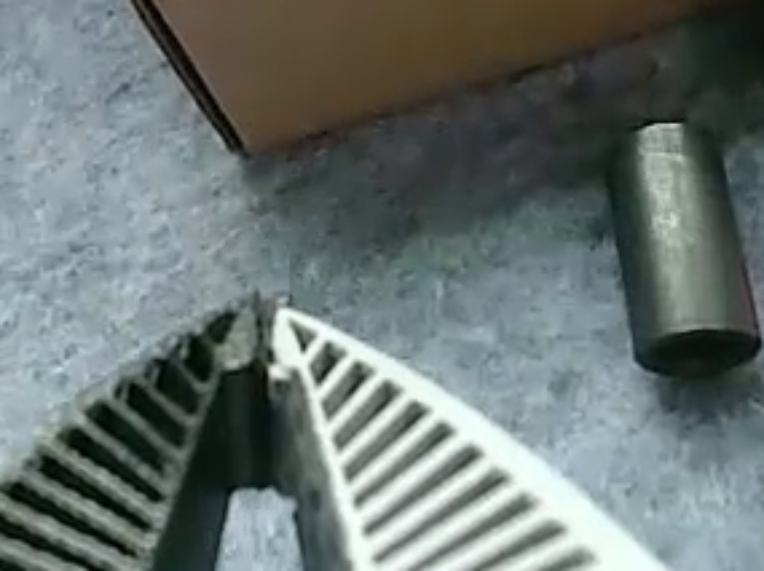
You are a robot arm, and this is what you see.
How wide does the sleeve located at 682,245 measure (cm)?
1.7 centimetres
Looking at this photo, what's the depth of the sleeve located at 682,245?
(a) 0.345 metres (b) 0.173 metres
b
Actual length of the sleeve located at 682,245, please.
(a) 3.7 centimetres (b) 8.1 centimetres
a
